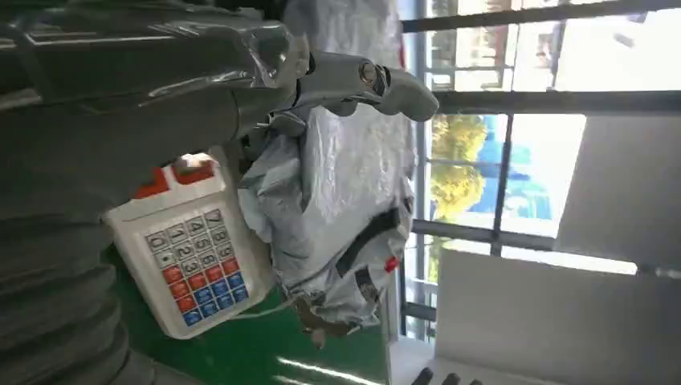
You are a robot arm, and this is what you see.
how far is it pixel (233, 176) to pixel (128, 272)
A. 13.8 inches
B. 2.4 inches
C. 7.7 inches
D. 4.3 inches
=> D
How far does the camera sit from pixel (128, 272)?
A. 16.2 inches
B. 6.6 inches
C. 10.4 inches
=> C
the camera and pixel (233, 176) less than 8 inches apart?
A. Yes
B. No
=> B
